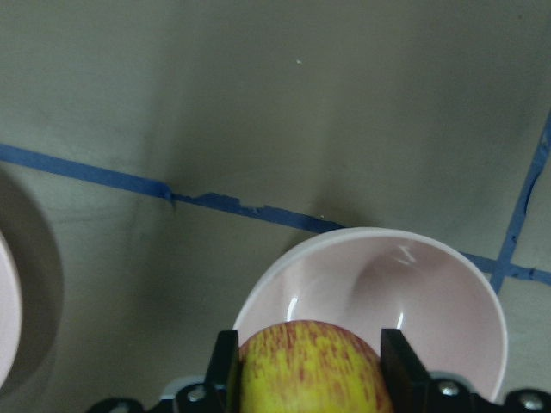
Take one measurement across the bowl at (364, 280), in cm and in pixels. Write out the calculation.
Actual size ≈ 13.4 cm
Opposite edges: (264, 274), (505, 329)
Apparent size = √((505 - 264)² + (329 - 274)²) = 247 px
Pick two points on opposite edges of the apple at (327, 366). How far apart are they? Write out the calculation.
Actual size ≈ 4.9 cm
Opposite edges: (242, 366), (380, 366)
Apparent size = 380 - 242 = 138 px
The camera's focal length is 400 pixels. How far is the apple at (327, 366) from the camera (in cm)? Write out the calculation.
Distance = focal length · actual size / apparent size = 400 · 4.9 / 138 = 14.2 cm
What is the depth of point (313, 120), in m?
0.25
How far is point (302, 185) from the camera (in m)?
0.26
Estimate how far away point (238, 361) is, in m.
0.15
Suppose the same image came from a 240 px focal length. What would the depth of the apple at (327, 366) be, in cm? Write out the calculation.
Distance = focal length · actual size / apparent size = 240 · 4.9 / 138 = 8.5 cm
